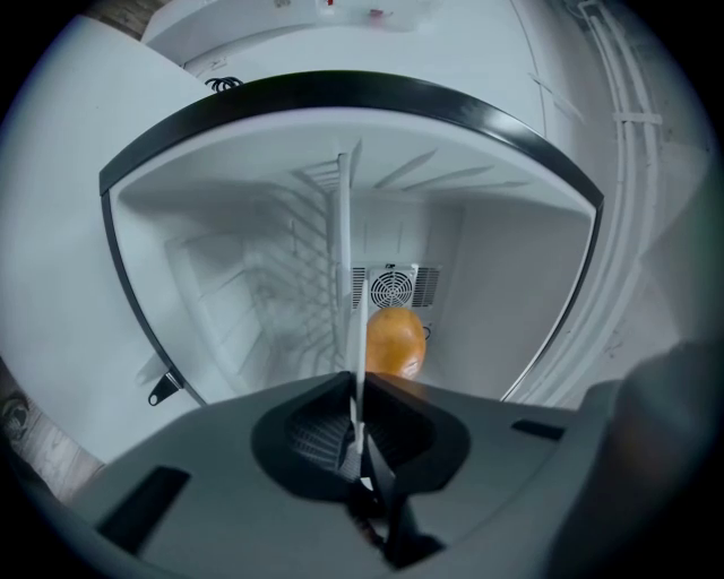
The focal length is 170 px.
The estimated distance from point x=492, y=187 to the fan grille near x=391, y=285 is 223 mm.
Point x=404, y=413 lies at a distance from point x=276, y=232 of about 290 mm.
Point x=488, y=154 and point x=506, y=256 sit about 196 mm from each other.
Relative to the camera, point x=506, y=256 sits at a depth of 198 mm.
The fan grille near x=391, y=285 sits 316 mm from the camera.
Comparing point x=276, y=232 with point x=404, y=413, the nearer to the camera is point x=404, y=413.
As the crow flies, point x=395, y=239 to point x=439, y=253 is 92 mm.
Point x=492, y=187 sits 118 mm from the camera.
